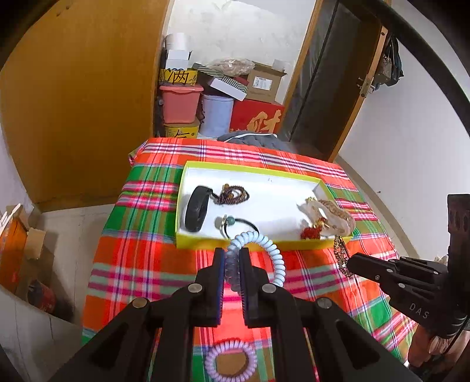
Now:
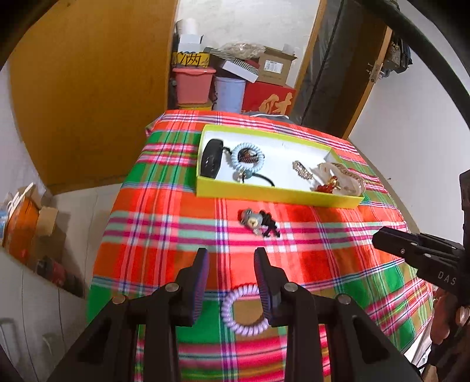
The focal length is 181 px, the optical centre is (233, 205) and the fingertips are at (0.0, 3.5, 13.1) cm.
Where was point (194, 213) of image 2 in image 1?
[174, 267]
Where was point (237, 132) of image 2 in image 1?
[221, 169]
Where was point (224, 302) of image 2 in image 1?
[207, 356]
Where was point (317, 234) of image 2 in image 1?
[301, 283]
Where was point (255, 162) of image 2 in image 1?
[239, 203]
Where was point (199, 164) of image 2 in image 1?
[179, 211]
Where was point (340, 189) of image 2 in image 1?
[329, 228]
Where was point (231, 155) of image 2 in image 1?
[214, 197]
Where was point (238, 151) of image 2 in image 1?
[220, 192]
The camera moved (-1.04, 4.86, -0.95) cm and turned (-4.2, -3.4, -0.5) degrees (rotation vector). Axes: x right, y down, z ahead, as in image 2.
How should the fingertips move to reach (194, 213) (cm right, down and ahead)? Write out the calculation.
In image 1: (174, 267)
Lens distortion: too large to triangulate
Depth by eye ≈ 21.4 cm
Right of the camera = (x - centre x) · depth / focal length = (194 - 233) · 21.4 / 181 = -4.6 cm
Down from the camera = (y - centre y) · depth / focal length = (213 - 205) · 21.4 / 181 = 0.9 cm
From the fingertips = (right, down, depth) - fingertips = (-4.6, 0.9, 21.4) - (0.0, 3.5, 13.1) = (-4.6, -2.6, 8.3) cm
If I closed now, would that point be between the fingertips? no
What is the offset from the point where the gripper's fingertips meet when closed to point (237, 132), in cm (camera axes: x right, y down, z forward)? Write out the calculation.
In image 1: (221, 169)
Lens distortion: too large to triangulate
Depth by eye ≈ 31.9 cm
Right of the camera ≈ 0.8 cm
Down from the camera ≈ -13.5 cm
From the fingertips = (right, down, depth) - fingertips = (0.8, -13.5, 31.9) - (0.0, 3.5, 13.1) = (0.8, -17.0, 18.8) cm
If I closed now, would that point be between the fingertips? no
